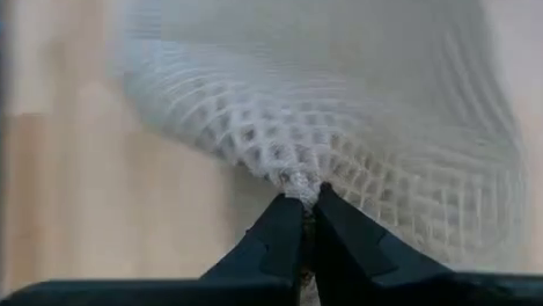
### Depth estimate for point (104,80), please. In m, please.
0.272

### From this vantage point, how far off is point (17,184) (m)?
0.303

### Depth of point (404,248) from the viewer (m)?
0.068

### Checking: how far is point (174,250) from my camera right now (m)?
0.239

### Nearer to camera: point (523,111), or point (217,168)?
point (523,111)

